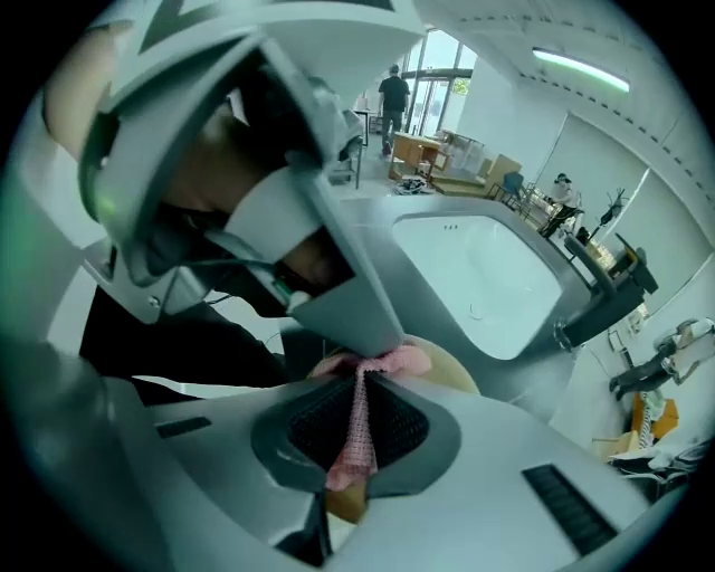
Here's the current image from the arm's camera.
How far off is the spot at pixel (x=409, y=274) from whoever took this picture? -> Depth: 8.4in.
Report the depth value at the spot at pixel (x=453, y=269). -> It's 16.5in away.
Would you say the spot at pixel (x=469, y=201) sits under 7.7in away from the camera? Yes or no? -> no
